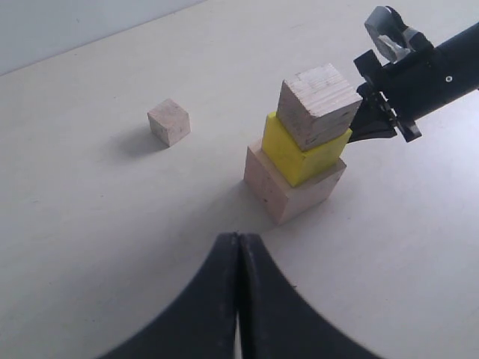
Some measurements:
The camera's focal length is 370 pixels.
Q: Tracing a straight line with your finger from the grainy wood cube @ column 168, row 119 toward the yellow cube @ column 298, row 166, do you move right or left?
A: right
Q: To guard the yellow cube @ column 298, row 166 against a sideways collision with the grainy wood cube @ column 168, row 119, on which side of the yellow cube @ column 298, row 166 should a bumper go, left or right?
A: left
